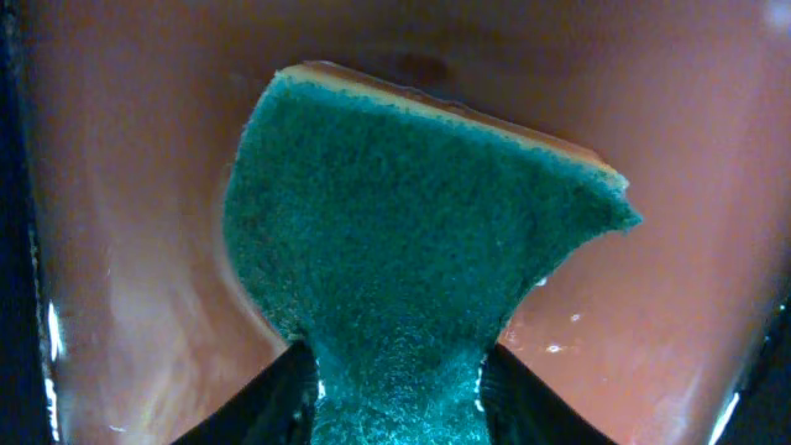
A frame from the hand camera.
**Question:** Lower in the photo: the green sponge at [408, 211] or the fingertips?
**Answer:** The fingertips.

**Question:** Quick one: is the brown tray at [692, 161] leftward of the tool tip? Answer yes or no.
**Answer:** No.

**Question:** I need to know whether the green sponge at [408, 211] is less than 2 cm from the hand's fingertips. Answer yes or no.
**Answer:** No.

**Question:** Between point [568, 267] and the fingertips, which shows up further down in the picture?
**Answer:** The fingertips.

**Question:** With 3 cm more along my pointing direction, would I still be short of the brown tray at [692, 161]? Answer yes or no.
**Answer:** No.

